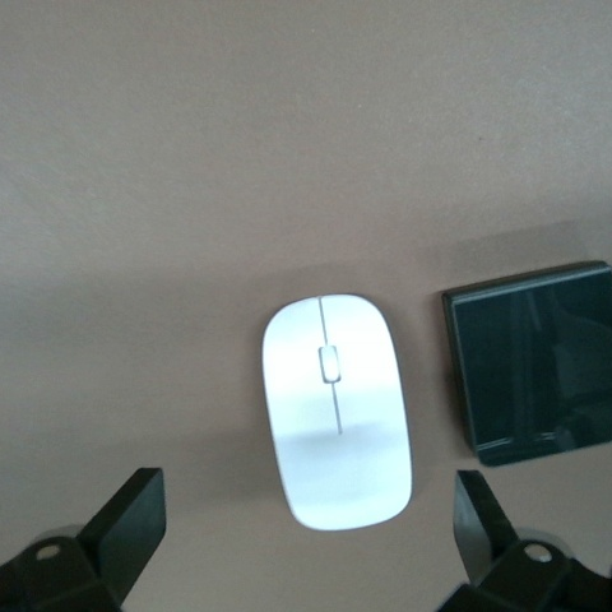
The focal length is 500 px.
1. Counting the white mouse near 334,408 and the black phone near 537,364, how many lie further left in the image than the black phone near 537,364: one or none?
One.
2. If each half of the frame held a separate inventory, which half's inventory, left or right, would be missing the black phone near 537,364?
Left.
